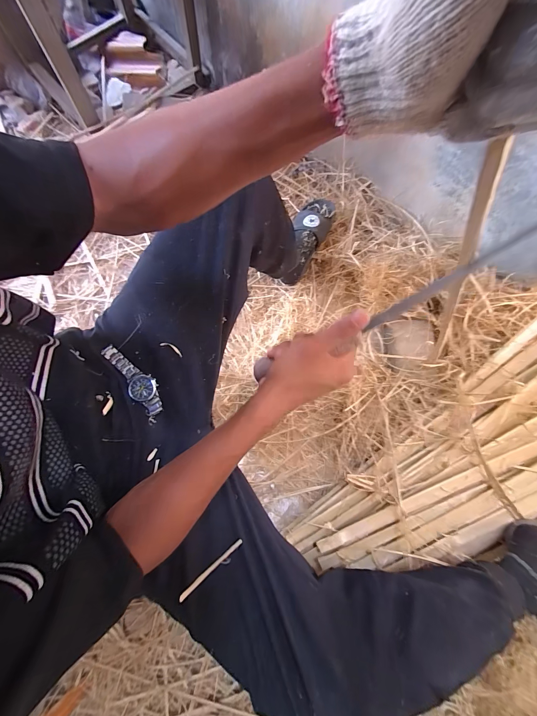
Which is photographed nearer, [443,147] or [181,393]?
[181,393]

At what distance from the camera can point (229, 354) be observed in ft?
2.568

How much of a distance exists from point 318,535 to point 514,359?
22.93 inches

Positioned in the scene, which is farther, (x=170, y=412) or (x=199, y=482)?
(x=170, y=412)

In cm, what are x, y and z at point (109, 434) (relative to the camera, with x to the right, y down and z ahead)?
(-19.8, 9.5, 35.3)

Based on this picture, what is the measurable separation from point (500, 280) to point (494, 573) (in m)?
0.624

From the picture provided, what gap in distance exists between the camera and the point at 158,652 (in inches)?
23.09

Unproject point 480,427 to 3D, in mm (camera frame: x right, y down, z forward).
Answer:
(447, 146, 596)

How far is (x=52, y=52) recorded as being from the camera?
0.778 metres

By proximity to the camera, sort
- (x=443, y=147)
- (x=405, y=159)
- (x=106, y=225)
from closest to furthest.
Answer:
1. (x=106, y=225)
2. (x=443, y=147)
3. (x=405, y=159)

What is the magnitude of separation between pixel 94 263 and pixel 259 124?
2.849ft

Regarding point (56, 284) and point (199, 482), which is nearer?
point (199, 482)

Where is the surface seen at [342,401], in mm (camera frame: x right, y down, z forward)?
(180, 107, 691)

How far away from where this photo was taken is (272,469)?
2.309 feet

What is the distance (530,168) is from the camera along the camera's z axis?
1.805 feet

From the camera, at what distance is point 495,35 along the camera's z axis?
0.105 meters

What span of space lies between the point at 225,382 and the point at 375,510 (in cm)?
44.5

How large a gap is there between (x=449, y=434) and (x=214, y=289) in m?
0.575

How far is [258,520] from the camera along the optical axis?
15.16 inches

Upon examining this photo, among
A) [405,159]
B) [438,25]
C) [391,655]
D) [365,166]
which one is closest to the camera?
[438,25]

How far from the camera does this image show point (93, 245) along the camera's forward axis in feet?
2.853

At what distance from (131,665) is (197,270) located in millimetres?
791

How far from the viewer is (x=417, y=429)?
0.628m
